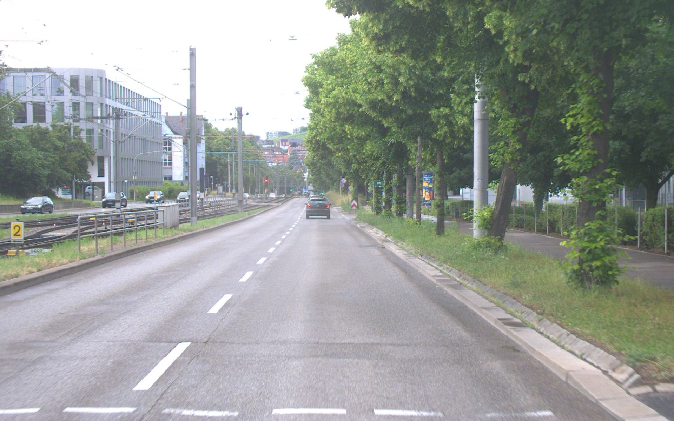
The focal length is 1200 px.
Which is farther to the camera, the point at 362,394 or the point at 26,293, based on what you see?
the point at 26,293

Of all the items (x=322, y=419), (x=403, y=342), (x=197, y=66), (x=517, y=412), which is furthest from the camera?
(x=197, y=66)

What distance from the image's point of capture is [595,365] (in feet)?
34.2

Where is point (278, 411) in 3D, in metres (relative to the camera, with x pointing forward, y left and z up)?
(8.56, 0.40, -1.45)

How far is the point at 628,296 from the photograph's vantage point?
15.8 m

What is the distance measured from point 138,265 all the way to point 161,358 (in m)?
14.9

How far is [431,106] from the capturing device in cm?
3609

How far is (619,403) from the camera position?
8.71 meters

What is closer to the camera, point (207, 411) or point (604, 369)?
point (207, 411)

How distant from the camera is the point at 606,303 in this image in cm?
1474

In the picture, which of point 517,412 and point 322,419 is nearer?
point 322,419

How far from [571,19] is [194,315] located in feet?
21.3

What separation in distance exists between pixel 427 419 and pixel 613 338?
3.67 metres

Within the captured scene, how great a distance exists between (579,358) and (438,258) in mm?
15381

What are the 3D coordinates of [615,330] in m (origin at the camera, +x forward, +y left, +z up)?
(11.96, -2.79, -1.23)

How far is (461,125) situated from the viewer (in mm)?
35322

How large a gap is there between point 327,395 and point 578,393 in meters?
2.03

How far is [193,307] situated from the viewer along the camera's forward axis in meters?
15.8

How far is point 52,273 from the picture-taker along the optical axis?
67.6 feet

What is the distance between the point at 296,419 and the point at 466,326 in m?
6.19

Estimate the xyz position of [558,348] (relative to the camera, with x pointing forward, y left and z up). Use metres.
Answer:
(11.59, -2.15, -1.37)

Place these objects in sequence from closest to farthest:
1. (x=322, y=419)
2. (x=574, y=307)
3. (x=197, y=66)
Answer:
(x=322, y=419) → (x=574, y=307) → (x=197, y=66)

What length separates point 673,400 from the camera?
8.68m
